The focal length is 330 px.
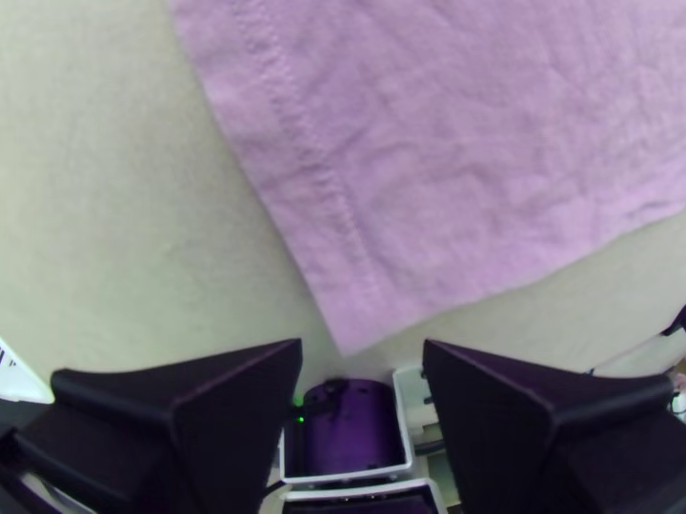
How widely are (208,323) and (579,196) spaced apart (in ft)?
0.547

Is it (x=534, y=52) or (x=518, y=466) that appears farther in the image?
(x=534, y=52)

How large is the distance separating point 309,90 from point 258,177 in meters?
0.030

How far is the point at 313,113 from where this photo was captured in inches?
3.32

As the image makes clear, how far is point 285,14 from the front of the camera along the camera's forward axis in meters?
0.066

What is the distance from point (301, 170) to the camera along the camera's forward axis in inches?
3.76

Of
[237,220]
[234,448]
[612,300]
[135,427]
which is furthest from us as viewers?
[612,300]

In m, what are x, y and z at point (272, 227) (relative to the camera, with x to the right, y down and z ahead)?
(-0.024, -0.010, 0.108)

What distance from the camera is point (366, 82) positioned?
79 millimetres

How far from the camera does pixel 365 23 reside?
0.068m

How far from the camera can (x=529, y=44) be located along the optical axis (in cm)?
6.9

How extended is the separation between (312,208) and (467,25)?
73 millimetres

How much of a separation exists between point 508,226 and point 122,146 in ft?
0.451

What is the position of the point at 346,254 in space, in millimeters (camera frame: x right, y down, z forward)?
(1, -1, 117)

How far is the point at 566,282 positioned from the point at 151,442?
173 millimetres

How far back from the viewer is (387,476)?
0.440 ft

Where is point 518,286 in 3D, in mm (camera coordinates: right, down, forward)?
(80, 14, 135)

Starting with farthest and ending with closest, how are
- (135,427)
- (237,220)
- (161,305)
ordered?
(161,305) → (237,220) → (135,427)

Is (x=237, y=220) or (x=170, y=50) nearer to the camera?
(x=170, y=50)

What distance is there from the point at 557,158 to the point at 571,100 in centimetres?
2.2

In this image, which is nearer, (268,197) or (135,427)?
(135,427)

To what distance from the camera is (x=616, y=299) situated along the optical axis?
153 millimetres

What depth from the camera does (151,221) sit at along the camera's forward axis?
10.2cm
